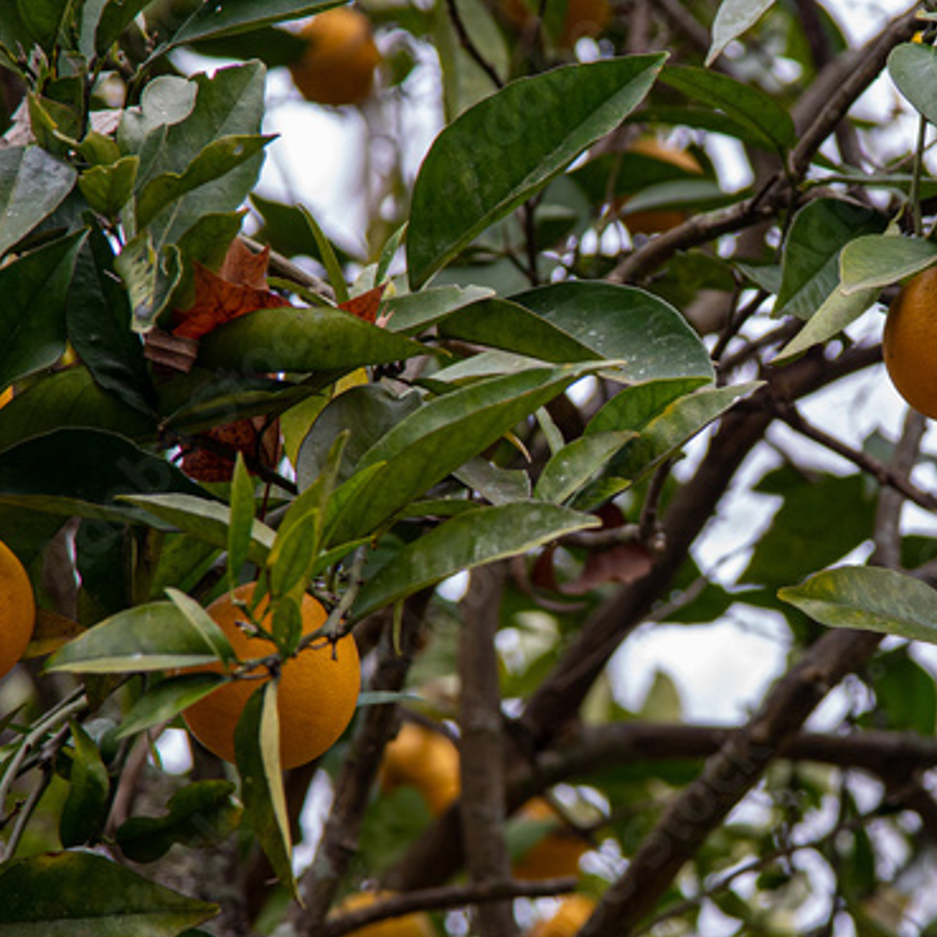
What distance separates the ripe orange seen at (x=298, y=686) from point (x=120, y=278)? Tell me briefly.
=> From the ripe orange seen at (x=298, y=686) to point (x=120, y=278) it is 17.6 cm.
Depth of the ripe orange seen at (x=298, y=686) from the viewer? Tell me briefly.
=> The ripe orange seen at (x=298, y=686) sits 101.3 cm from the camera.
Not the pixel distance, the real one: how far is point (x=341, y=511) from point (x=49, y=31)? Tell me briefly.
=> The distance of point (x=341, y=511) from point (x=49, y=31) is about 27.9 cm.
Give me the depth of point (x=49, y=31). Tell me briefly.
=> In camera coordinates, point (x=49, y=31) has a depth of 108.9 cm.
